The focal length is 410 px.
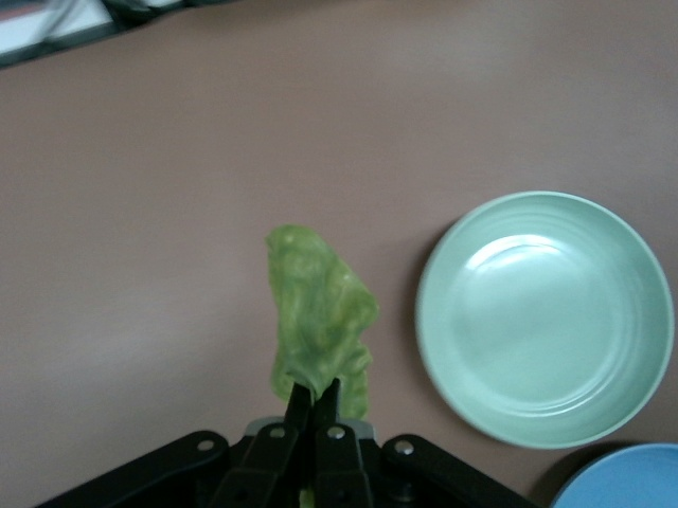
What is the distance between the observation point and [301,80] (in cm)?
35.5

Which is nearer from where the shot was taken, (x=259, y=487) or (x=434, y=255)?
(x=259, y=487)

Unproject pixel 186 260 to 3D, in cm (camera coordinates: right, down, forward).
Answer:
(-13.0, 0.2, 34.3)

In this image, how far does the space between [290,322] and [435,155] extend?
24.3cm

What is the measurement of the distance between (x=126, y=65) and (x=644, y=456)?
53.6 cm

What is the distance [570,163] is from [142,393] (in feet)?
1.33

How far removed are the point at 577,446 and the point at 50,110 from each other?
510 mm

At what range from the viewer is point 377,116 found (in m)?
0.35

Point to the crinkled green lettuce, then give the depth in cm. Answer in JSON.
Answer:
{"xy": [318, 307], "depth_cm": 16.0}

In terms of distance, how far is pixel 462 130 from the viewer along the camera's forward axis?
35.1 cm

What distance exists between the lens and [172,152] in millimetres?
350

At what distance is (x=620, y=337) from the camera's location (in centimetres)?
32.3

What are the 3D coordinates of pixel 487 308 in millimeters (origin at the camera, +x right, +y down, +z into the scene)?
(117, 40, 329)

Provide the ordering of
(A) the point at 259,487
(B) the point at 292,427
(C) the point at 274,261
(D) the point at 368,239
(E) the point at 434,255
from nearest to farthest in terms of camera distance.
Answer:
(A) the point at 259,487 → (B) the point at 292,427 → (C) the point at 274,261 → (E) the point at 434,255 → (D) the point at 368,239

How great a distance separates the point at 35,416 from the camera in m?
0.33

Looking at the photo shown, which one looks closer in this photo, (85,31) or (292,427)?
(292,427)

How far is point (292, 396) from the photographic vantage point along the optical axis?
5.74 inches

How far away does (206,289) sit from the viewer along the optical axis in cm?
34.1
